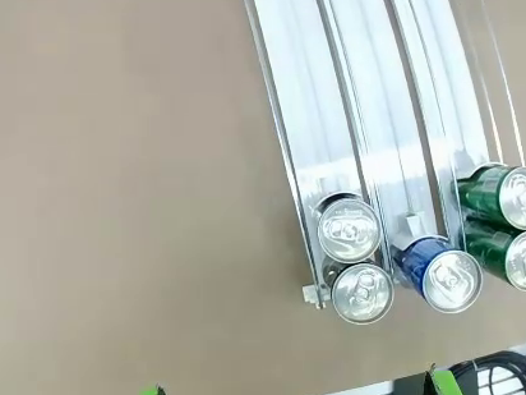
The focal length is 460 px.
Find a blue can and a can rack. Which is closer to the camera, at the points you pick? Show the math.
Blue can: pixel (447, 276), depth ≈ 34.9 cm
Can rack: pixel (377, 110), depth ≈ 45.7 cm
Compare the depths: 34.9 < 45.7
Answer: blue can
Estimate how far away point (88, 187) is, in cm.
49.8
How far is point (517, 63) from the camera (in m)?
0.440
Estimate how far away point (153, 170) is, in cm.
49.0
